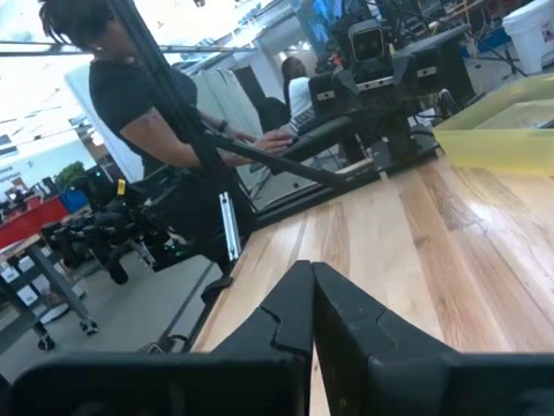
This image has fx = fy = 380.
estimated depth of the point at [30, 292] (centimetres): 353
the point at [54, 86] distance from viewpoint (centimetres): 437
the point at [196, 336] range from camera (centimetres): 53
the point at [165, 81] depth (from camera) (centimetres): 73
